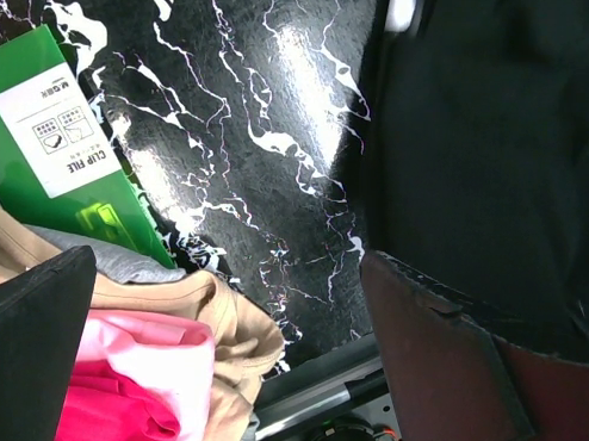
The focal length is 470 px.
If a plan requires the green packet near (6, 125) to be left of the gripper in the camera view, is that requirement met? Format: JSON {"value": "yes"}
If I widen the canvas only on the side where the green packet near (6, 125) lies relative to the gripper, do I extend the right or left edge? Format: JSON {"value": "left"}
